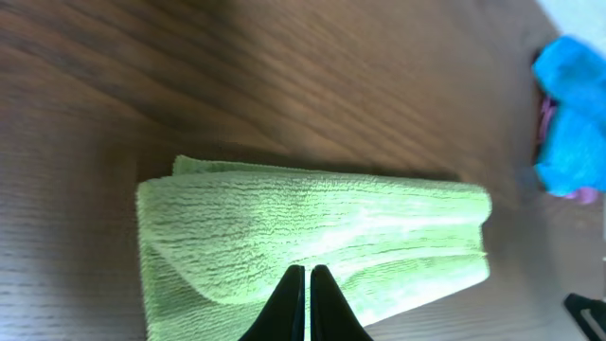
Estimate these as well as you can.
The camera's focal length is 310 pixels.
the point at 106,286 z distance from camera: 5.7 in
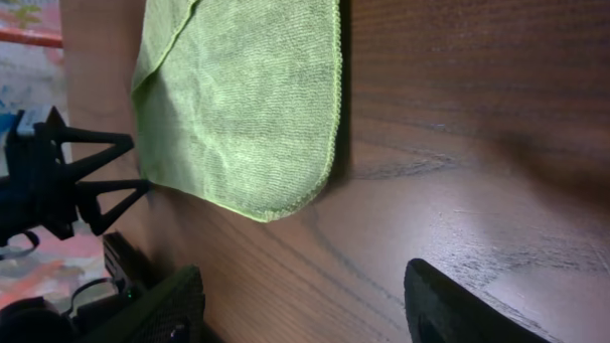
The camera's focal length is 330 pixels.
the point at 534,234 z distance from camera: 4.6 in
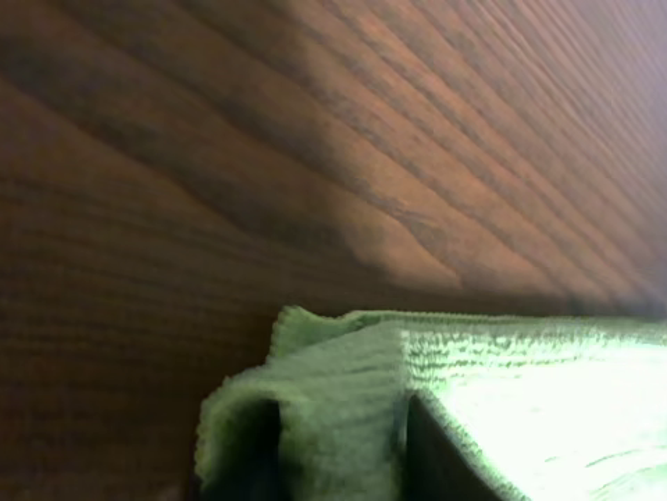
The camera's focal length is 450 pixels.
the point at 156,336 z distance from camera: 3.6 in
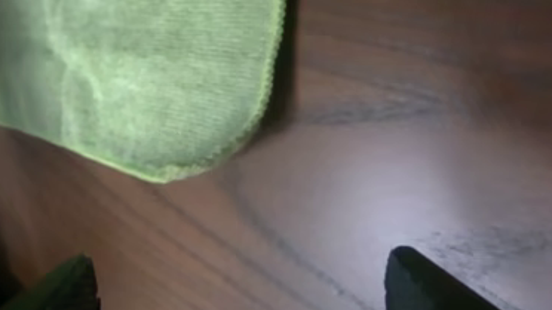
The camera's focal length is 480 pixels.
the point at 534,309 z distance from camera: 5.5 in
